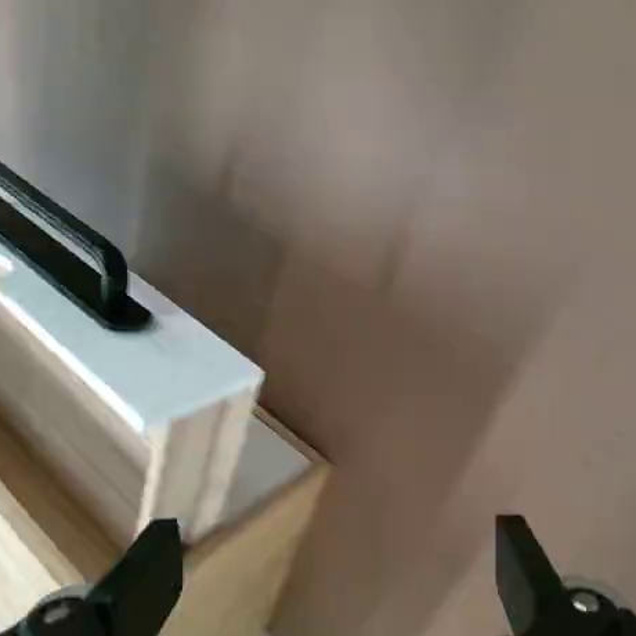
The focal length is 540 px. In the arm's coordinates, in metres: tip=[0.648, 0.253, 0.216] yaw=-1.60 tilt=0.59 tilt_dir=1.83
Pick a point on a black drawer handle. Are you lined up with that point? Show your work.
Black drawer handle: pixel (47, 256)
Where the gripper would land: (544, 341)
Gap right in the image ~ -0.255 m
Gap up in the image ~ 0.053 m
Image right, in the arm's axes = (cos(yaw), sin(yaw)) = (cos(-1.60), sin(-1.60)) = (-0.029, -1.000)
Image up, in the arm's axes = (-sin(yaw), cos(yaw)) = (1.000, -0.029)
Move = gap right * image right + gap up * image up = -0.255 * (-0.029, -1.000) + 0.053 * (1.000, -0.029) = (0.060, 0.253) m
Target = tip + move = (0.648, 0.253) + (0.060, 0.253) = (0.708, 0.506) m
Distance to move = sqrt(0.060**2 + 0.253**2) = 0.260 m
Lined up (within 0.02 m)? 0.260 >= 0.02, so no
